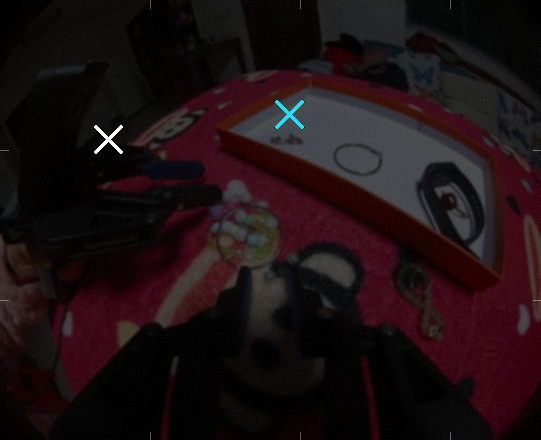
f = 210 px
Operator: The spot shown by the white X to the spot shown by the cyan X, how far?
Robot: about 4.06 m
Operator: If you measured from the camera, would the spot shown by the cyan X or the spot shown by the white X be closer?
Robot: the spot shown by the cyan X
